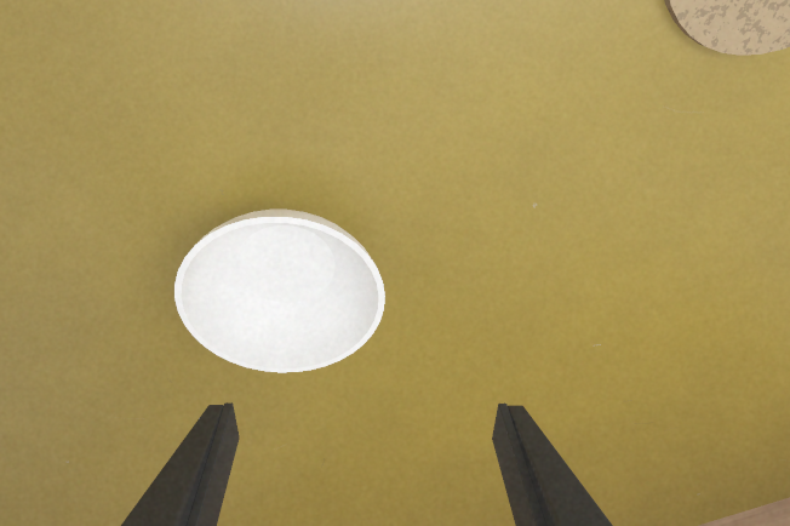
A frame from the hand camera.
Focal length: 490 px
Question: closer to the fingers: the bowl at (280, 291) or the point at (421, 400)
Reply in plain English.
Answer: Checking the bowl against the point at (421, 400), the one nearer my gripper is the bowl.

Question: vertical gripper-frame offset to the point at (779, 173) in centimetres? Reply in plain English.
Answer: The vertical component of the point at (779, 173)'s offset from the gripper axis, in the wrist image, is 0.9 cm up.

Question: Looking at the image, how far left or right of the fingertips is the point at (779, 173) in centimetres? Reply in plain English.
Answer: The sideways correction needed to align the end effector with the point at (779, 173) is 20.6 cm to the right.

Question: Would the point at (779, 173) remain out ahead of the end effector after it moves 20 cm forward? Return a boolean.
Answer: False

